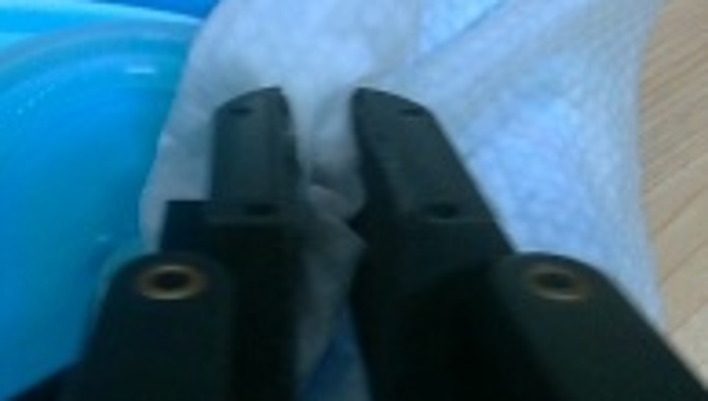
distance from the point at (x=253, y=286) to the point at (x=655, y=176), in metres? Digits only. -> 0.138
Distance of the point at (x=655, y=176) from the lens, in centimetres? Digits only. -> 19.1
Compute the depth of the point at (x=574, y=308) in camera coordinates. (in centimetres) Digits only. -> 7.3
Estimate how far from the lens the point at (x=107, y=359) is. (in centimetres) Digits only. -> 6.2
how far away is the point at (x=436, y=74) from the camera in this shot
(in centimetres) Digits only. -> 11.9
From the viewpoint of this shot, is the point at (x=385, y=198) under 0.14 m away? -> Yes.
